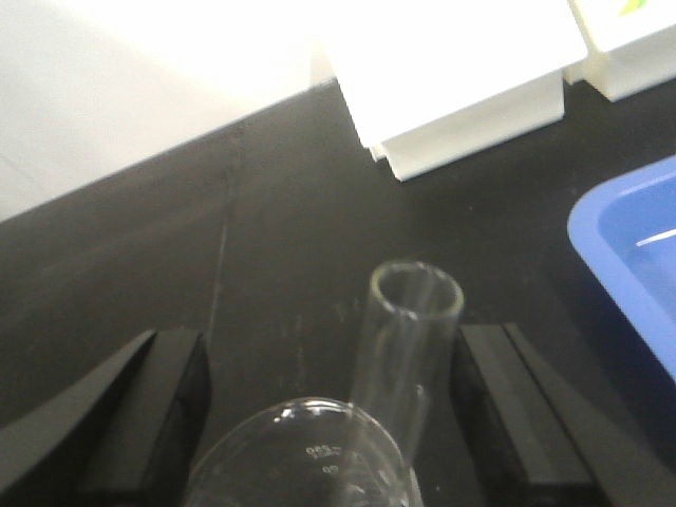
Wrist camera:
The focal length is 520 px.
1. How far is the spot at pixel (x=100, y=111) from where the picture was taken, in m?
Around 0.625m.
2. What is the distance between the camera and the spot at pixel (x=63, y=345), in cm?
Around 43.4cm.
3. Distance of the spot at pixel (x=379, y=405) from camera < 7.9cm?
No.
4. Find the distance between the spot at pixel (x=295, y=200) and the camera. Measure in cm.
Around 45.5cm.
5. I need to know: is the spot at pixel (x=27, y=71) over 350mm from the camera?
Yes.
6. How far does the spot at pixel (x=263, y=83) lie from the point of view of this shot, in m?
Around 0.618m.
